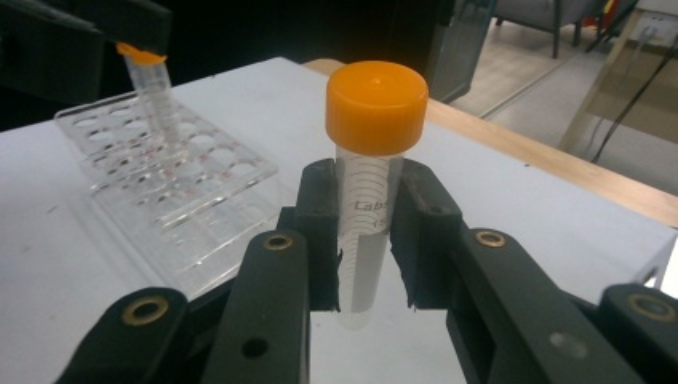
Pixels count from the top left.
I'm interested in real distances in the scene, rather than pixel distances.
point-to-point distance the spot at 450,53–the spot at 55,144:
158 cm.
the spot at 311,39 observed depth:
139 cm.
estimated depth of the spot at 450,53:
157 cm.
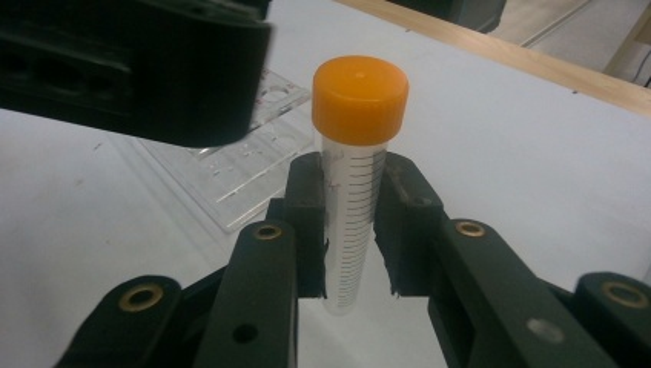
point-to-point distance the orange screw cap at pixel 360,101–the spot at 158,253:
20 cm.
the orange screw cap at pixel 360,101 observed depth:
6 cm.
estimated depth of the spot at 407,74:
35 cm.
